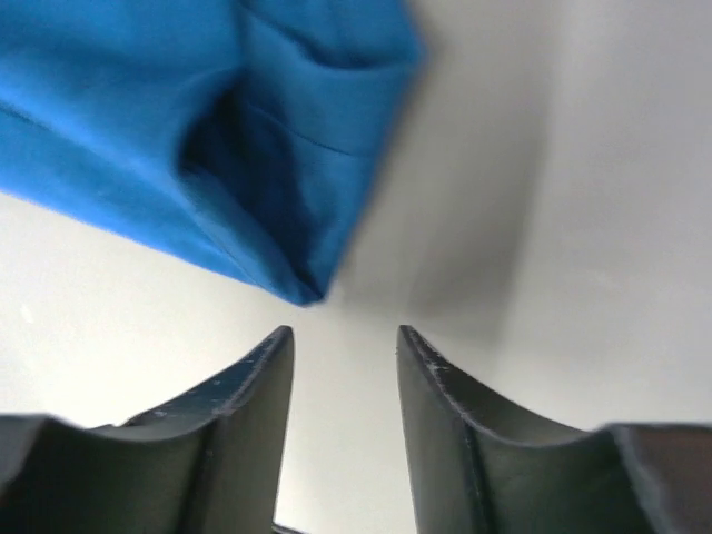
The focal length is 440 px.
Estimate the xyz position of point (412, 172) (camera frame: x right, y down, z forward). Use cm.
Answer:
(1.7, -3.0, 13.3)

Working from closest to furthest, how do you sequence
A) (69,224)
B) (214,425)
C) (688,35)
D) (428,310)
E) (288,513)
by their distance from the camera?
(214,425)
(688,35)
(428,310)
(69,224)
(288,513)

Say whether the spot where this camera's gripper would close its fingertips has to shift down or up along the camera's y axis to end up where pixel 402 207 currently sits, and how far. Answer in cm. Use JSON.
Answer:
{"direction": "up", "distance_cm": 4.0}

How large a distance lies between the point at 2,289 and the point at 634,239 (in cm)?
29.8

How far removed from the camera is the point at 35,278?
224 millimetres

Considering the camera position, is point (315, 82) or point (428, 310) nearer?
point (315, 82)

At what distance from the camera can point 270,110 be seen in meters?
0.134

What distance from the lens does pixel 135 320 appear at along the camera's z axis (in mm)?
211

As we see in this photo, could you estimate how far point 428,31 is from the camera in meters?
0.114

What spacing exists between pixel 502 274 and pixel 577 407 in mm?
58

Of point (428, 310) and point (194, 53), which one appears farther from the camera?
point (428, 310)

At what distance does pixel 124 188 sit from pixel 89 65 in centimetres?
4.1

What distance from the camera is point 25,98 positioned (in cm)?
14.0

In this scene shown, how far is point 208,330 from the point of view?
196 mm

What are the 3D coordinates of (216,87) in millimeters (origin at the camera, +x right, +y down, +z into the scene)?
(-41, -54, 128)

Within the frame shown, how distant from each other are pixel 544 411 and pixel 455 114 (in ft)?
0.356

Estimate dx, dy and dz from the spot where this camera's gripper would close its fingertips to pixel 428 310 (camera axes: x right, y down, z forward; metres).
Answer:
(0.029, -0.006, 0.005)

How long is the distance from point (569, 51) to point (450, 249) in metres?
0.062

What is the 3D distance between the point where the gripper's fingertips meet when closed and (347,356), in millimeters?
30

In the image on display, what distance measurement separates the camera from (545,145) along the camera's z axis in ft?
0.384

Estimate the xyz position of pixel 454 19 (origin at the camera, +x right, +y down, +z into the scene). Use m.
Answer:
(0.025, -0.064, 0.111)

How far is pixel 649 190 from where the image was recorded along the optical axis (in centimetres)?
11.4

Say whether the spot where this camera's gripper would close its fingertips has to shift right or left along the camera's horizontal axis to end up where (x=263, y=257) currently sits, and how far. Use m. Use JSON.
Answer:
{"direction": "left", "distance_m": 0.026}

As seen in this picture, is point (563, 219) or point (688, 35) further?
point (563, 219)

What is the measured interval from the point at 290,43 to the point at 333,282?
79 mm

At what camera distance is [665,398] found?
13.8cm

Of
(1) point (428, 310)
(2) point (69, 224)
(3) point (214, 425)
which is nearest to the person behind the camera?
(3) point (214, 425)
